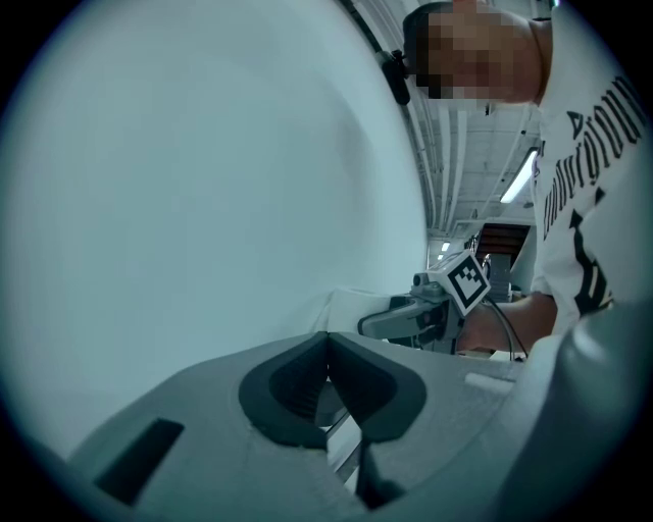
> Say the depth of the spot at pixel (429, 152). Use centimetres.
131.0 centimetres
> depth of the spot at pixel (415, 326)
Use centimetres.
16.7 centimetres
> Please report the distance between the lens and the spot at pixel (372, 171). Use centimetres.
38.6 centimetres
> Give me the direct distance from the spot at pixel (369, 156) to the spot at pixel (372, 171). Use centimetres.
4.3 centimetres
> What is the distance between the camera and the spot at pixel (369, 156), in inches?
14.5 inches
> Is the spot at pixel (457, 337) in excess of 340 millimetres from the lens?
no
